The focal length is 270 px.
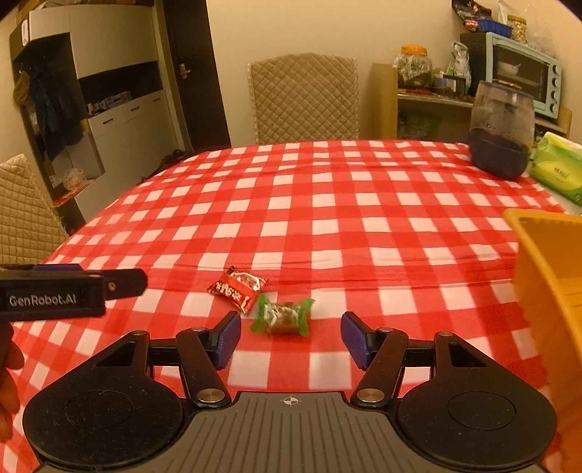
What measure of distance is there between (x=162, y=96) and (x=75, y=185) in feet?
4.646

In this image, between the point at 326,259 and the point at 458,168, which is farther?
the point at 458,168

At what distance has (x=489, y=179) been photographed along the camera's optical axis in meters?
0.348

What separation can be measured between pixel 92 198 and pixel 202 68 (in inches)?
71.29

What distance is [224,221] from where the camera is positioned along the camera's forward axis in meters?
0.323

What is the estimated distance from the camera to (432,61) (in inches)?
35.51

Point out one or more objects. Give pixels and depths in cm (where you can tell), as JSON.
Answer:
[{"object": "quilted chair", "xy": [304, 98], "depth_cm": 95.0}, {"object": "orange box", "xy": [546, 277]}, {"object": "green tissue pack", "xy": [558, 169]}, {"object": "red wrapped snack", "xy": [237, 288], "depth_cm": 21.8}, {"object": "clear jar", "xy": [500, 135]}, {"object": "oven", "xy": [524, 73]}]

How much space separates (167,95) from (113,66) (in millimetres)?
870

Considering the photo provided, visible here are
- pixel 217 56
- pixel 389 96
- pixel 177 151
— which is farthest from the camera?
pixel 177 151

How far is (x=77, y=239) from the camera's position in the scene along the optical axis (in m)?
0.343

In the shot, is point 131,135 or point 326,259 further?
point 131,135

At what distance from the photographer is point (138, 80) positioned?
2.068 meters

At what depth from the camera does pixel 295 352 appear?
0.597 feet

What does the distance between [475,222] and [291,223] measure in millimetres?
223

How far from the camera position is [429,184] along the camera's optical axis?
1.116ft

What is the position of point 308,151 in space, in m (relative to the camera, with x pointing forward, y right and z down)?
(0.481, 0.034, -0.185)

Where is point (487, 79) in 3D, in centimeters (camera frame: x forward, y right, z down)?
(68.9, 77.6, -67.5)

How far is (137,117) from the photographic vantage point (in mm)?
2060
